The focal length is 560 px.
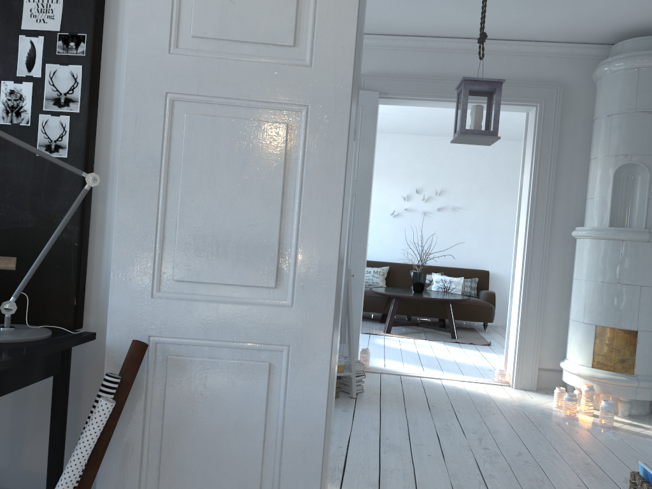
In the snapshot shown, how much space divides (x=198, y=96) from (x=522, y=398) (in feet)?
11.9

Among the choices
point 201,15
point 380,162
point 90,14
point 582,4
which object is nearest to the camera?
point 201,15

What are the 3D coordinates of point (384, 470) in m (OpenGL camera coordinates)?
(0.28, -1.05, -2.75)

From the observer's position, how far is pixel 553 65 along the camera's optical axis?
4.61 metres

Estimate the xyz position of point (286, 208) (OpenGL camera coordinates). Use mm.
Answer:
(-119, 139, -1688)

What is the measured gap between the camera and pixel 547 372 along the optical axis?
463 centimetres

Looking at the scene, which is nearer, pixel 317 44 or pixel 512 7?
pixel 317 44

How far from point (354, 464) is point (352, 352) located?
1270 mm

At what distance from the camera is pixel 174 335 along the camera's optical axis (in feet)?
5.49

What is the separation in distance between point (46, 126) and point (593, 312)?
148 inches

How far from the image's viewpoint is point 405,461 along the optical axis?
2.89 metres

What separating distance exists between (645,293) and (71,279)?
3.75 metres

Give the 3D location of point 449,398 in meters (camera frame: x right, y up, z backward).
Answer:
(0.91, -1.06, -4.18)

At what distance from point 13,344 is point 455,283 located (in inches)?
280

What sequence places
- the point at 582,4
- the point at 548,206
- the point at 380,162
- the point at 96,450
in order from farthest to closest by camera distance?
the point at 380,162, the point at 548,206, the point at 582,4, the point at 96,450

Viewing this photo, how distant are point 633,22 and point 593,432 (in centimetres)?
286

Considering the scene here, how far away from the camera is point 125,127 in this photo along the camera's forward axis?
1.65 meters

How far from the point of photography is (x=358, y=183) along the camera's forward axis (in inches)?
184

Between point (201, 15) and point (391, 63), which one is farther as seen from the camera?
point (391, 63)

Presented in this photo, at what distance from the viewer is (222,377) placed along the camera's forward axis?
169 centimetres

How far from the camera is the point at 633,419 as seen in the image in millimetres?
3968

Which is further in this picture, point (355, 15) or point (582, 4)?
point (582, 4)

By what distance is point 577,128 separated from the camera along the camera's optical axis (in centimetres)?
460
